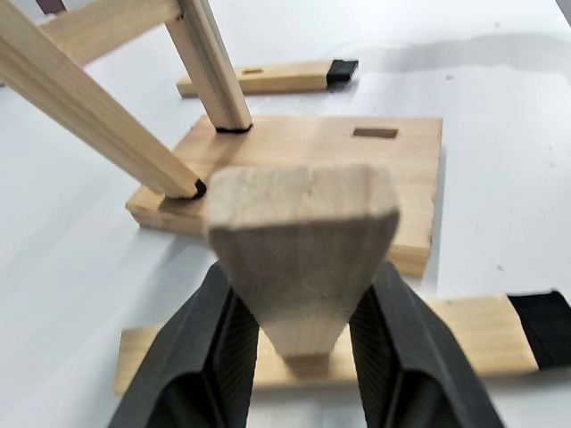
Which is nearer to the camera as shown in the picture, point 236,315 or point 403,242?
point 236,315

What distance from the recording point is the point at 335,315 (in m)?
0.073

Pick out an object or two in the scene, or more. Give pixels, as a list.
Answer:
- short crossbar [303, 241]

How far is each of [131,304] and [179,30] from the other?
19.8 cm

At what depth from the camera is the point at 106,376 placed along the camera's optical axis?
0.498ft

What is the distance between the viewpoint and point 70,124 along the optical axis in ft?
0.463

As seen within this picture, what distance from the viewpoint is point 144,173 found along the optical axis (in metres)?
0.180

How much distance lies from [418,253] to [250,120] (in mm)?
190

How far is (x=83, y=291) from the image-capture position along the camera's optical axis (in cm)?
18.8

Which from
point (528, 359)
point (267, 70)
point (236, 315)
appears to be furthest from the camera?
point (267, 70)

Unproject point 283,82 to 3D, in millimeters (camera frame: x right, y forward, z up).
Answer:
(-14, 319, 177)

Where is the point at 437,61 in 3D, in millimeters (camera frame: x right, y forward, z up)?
(162, 310, 194)

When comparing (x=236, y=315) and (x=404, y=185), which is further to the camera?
(x=404, y=185)

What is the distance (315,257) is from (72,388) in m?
0.183

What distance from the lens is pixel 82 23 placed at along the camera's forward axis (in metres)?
0.136

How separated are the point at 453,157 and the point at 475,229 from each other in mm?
73

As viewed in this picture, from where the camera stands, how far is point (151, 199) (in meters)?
0.213

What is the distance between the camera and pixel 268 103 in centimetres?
31.4
